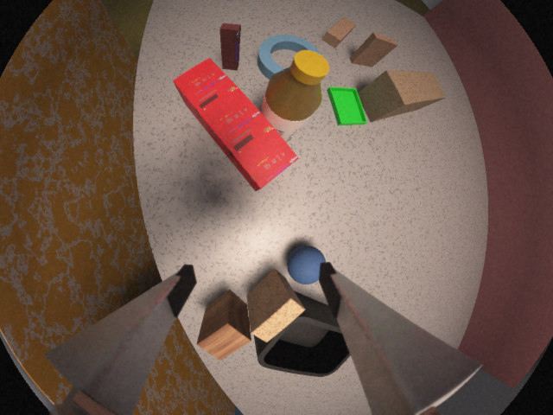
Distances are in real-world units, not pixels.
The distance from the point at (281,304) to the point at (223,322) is 0.074 m.
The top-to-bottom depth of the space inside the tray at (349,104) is 0.010 m.
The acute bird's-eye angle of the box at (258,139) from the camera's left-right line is 51 degrees.
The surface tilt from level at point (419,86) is 0 degrees.
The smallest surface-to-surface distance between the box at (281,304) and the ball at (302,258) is 0.009 m.
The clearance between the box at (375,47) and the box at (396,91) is 0.062 m.
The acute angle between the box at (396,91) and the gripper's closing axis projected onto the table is 23 degrees.
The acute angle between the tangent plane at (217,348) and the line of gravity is 90 degrees.
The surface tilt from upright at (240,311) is 0 degrees.
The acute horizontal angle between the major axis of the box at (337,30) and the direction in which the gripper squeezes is 56 degrees.
